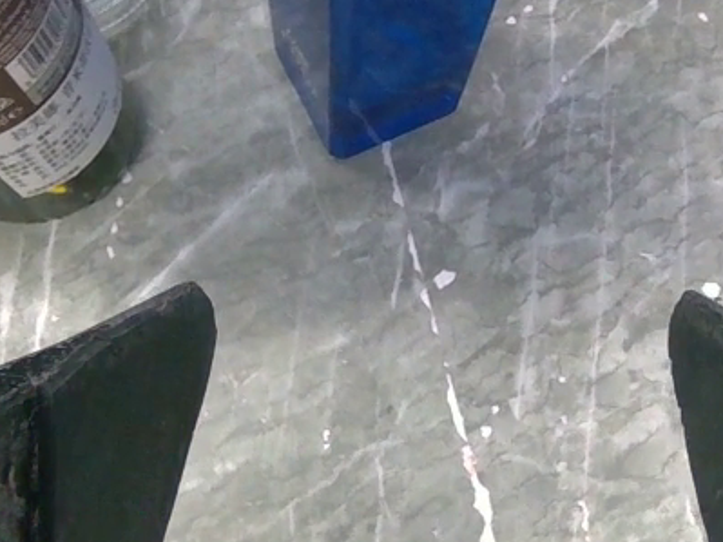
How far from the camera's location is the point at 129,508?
0.394ft

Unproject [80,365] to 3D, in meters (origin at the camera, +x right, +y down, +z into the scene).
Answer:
(-0.035, 0.012, 0.106)

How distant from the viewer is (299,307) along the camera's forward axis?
304 millimetres

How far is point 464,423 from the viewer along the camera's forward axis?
29.6 centimetres

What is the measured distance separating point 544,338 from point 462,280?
1.55 inches

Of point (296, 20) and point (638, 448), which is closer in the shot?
point (296, 20)

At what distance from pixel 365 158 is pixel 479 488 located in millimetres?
135

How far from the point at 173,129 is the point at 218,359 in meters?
0.093

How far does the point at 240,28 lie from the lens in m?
0.330

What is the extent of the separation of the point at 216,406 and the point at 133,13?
164mm

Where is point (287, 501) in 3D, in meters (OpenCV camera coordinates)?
(-0.025, 0.080, 0.288)

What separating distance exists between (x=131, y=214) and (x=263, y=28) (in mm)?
95

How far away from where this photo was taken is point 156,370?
127 mm

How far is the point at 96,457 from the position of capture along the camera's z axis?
4.29 inches

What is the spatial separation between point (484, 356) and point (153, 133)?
15.7 centimetres

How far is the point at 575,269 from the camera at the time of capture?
311 millimetres

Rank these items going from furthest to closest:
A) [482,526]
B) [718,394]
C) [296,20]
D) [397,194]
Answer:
1. [397,194]
2. [482,526]
3. [296,20]
4. [718,394]

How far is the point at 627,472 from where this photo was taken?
29.3 centimetres

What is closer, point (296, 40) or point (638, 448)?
point (296, 40)

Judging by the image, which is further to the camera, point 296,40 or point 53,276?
point 53,276

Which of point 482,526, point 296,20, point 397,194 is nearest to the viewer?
point 296,20

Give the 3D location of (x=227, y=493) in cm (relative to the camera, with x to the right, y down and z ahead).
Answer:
(-4.5, 7.7, 28.8)

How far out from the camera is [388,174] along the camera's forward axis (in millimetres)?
318
